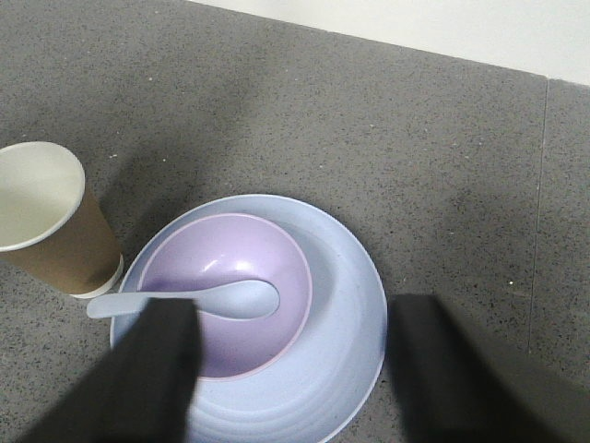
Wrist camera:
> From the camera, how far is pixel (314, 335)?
I'd estimate 38.4 cm.
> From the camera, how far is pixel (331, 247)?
I'd estimate 41.7 cm.
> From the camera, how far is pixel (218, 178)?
I'd estimate 47.7 cm.
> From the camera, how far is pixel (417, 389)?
I'd estimate 8.7 cm.
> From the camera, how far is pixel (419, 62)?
I'd estimate 57.0 cm.
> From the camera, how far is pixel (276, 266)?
I'd estimate 39.4 cm.
